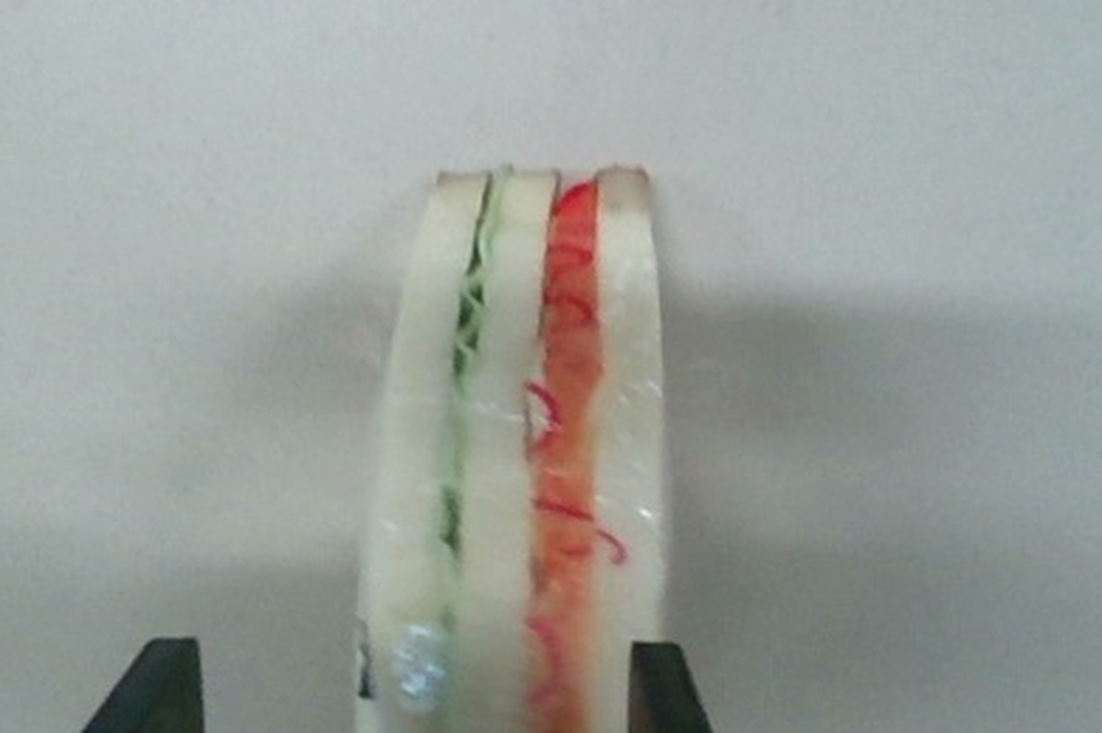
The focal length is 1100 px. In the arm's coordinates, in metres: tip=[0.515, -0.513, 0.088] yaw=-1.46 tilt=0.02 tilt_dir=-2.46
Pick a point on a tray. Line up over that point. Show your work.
Tray: at (15, 210)
Going straight down, the gripper lands at: (422, 665)
Gap right in the image ≈ -0.091 m
Gap up in the image ≈ 0.066 m
Image right, in the arm's axes = (cos(yaw), sin(yaw)) = (cos(-1.46), sin(-1.46)) = (0.111, -0.994)
Image up, in the arm's axes = (-sin(yaw), cos(yaw)) = (0.994, 0.111)
Move = gap right * image right + gap up * image up = -0.091 * (0.111, -0.994) + 0.066 * (0.994, 0.111) = (0.056, 0.098) m
Goal = tip + move = (0.515, -0.513) + (0.056, 0.098) = (0.571, -0.415) m
Distance to move = sqrt(0.056^2 + 0.098^2) = 0.113 m
Lined up before moving (within 0.02 m)? 0.113 >= 0.02, so no
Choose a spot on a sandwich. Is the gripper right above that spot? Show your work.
Sandwich: at (519, 489)
Going straight down, the gripper lands at: (422, 665)
Gap right in the image ≈ 0.016 m
Gap up in the image ≈ 0.023 m
Image right, in the arm's axes = (cos(yaw), sin(yaw)) = (cos(-1.46), sin(-1.46)) = (0.111, -0.994)
Image up, in the arm's axes = (-sin(yaw), cos(yaw)) = (0.994, 0.111)
Move = gap right * image right + gap up * image up = 0.016 * (0.111, -0.994) + 0.023 * (0.994, 0.111) = (0.025, -0.013) m
Goal = tip + move = (0.515, -0.513) + (0.025, -0.013) = (0.540, -0.526) m
Distance to move = sqrt(0.025^2 + (-0.013)^2) = 0.028 m
Lined up (within 0.02 m)? 0.028 >= 0.02, so no
